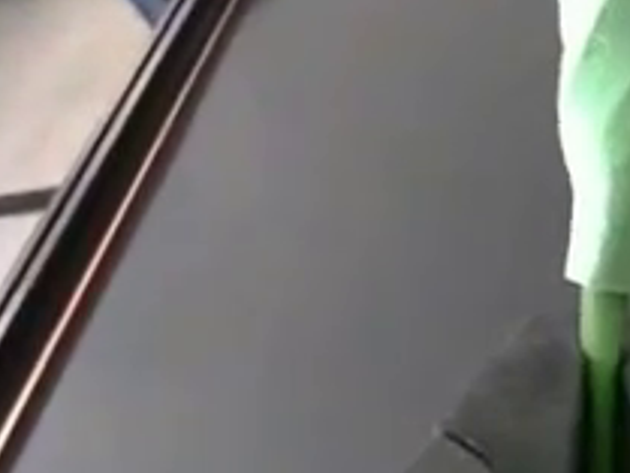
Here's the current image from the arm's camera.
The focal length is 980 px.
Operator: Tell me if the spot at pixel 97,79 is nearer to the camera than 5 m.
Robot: Yes.
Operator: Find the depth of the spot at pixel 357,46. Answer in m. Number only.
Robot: 0.434
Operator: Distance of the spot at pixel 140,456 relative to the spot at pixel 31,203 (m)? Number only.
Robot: 2.260
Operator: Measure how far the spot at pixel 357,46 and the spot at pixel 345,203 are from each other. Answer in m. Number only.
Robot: 0.095
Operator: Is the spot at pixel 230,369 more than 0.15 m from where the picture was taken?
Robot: Yes.
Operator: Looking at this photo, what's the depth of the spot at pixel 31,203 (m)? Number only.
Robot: 2.523
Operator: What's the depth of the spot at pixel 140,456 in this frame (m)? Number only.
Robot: 0.351
